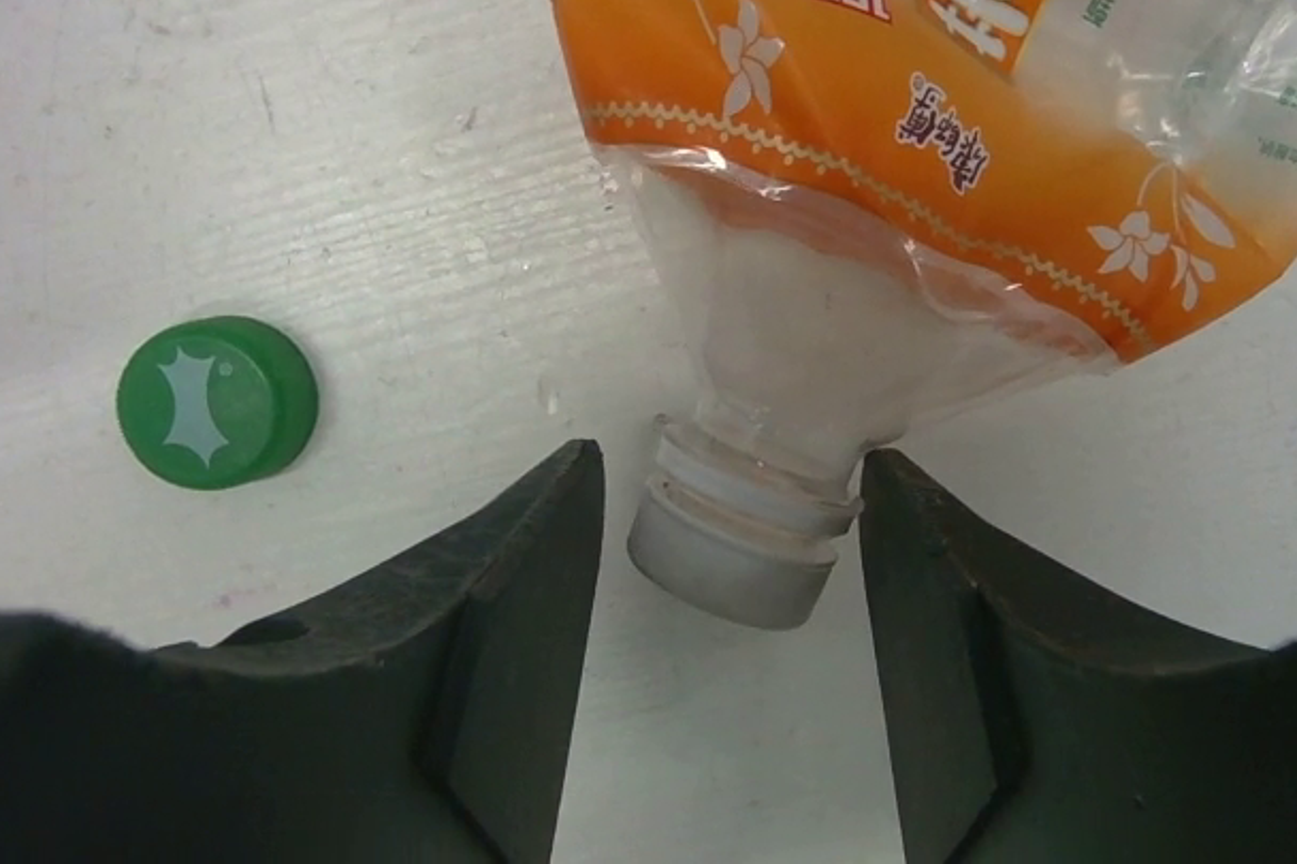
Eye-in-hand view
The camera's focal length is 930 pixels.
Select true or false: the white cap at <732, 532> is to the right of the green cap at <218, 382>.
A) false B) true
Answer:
B
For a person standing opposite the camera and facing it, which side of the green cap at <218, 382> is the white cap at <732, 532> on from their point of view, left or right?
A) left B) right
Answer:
A
